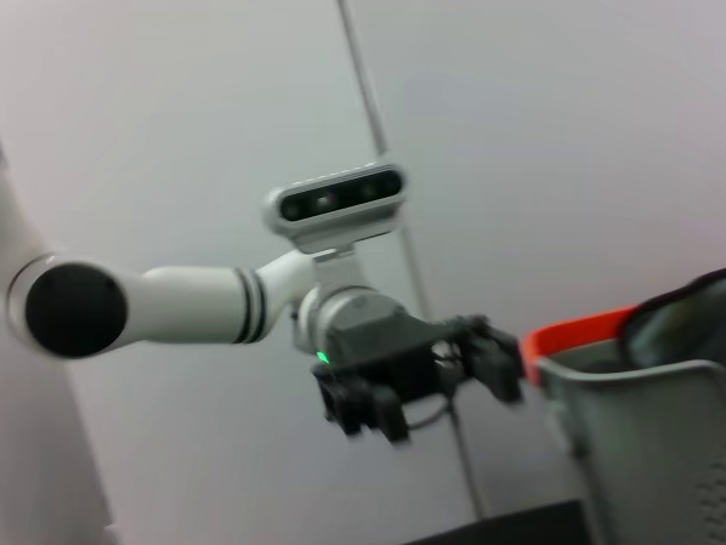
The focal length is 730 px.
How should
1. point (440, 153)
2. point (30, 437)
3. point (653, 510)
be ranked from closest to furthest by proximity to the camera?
point (653, 510), point (440, 153), point (30, 437)

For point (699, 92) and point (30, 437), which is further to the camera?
point (30, 437)

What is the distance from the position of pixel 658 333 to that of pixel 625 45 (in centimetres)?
29.7

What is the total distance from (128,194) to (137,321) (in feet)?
0.973

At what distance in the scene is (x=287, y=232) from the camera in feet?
1.613

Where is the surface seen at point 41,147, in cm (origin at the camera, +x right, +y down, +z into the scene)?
(-32.3, -12.6, 75.3)

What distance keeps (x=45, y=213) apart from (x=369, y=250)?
330mm

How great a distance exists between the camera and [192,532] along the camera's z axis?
0.737 meters

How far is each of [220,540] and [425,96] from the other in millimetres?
486

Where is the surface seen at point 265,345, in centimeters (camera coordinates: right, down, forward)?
(-9.7, 7.2, 73.0)

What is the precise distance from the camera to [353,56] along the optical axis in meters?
0.727

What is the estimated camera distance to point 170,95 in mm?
737

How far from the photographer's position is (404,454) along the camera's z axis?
2.396 ft

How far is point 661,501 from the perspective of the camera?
0.432 meters

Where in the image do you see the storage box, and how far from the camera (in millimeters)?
(669, 463), 430 millimeters

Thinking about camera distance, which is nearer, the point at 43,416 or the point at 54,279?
the point at 54,279

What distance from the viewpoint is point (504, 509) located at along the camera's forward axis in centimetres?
73.2

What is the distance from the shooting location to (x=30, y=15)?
29.51 inches
